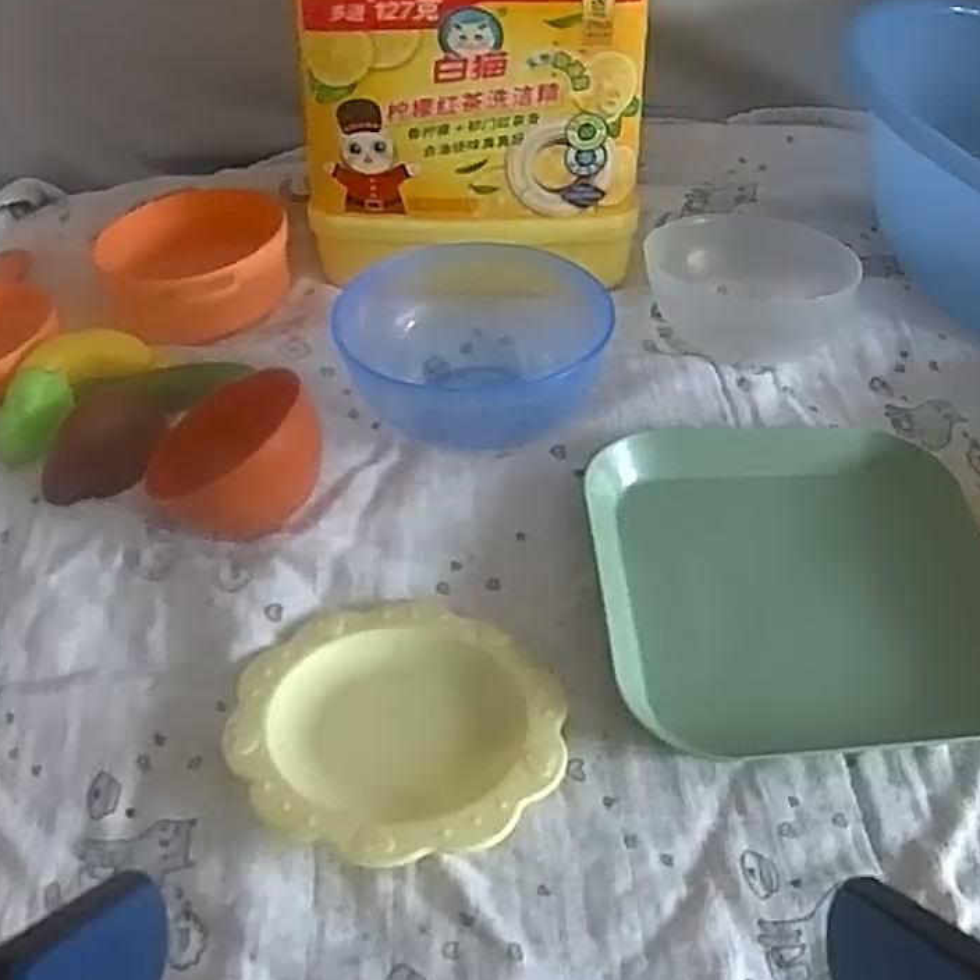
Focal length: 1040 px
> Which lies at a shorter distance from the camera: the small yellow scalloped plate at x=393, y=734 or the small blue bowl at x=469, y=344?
the small yellow scalloped plate
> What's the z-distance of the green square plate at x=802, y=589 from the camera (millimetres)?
around 336 millimetres
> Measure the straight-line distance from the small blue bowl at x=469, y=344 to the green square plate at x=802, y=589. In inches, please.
around 7 inches
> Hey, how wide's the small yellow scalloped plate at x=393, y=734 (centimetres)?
around 10 centimetres
